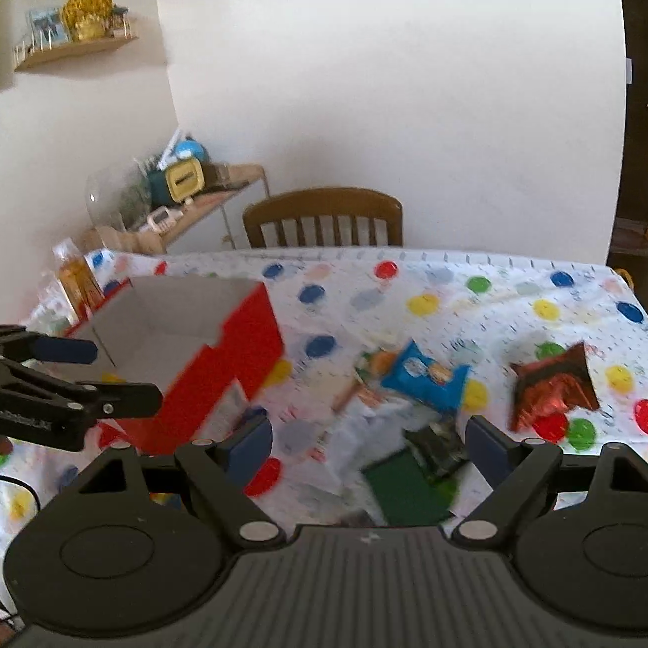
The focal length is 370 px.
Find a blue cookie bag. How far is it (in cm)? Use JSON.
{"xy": [418, 377], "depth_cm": 36.8}
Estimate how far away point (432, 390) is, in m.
0.362
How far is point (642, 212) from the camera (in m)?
2.267
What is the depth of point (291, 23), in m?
0.876
